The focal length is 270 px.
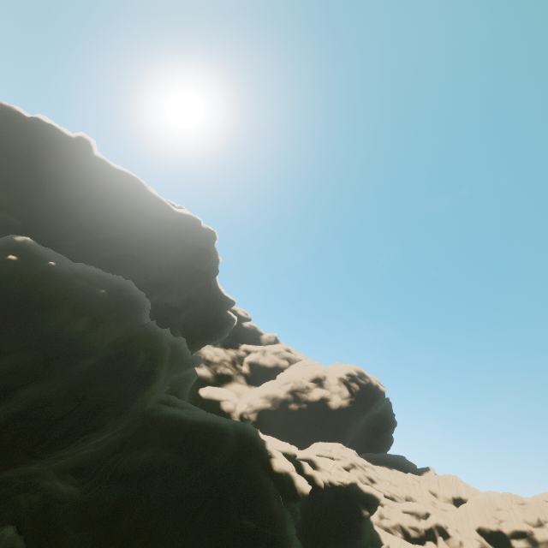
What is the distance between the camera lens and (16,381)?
1425 cm

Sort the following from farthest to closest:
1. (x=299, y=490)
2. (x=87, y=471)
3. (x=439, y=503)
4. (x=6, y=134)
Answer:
(x=439, y=503)
(x=6, y=134)
(x=299, y=490)
(x=87, y=471)

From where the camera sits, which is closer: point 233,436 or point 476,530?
point 233,436

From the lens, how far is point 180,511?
16250mm

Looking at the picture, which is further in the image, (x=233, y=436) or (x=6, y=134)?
(x=6, y=134)

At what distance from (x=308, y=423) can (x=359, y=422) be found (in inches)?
695

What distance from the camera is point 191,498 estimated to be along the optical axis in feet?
56.1

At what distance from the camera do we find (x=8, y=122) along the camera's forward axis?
3100 cm

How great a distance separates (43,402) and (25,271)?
655cm

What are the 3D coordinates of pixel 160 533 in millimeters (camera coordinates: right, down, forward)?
(-6230, 14271, 15047)

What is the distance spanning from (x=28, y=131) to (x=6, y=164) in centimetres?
578

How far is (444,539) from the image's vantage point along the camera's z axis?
1537 inches

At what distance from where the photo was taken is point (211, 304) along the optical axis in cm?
5097

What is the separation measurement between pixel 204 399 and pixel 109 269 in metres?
56.9

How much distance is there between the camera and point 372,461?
2544 inches

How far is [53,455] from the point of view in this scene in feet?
44.8

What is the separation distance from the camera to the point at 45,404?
44.2 feet

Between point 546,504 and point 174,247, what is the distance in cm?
6917

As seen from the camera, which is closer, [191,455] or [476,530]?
[191,455]

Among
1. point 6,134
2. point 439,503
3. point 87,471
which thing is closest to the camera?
point 87,471

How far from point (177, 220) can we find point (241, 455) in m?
31.4

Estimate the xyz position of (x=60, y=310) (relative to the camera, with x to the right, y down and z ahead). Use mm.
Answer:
(-11287, 1923, 14477)

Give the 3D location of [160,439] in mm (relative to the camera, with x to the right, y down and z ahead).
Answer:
(-7388, 10790, 17844)
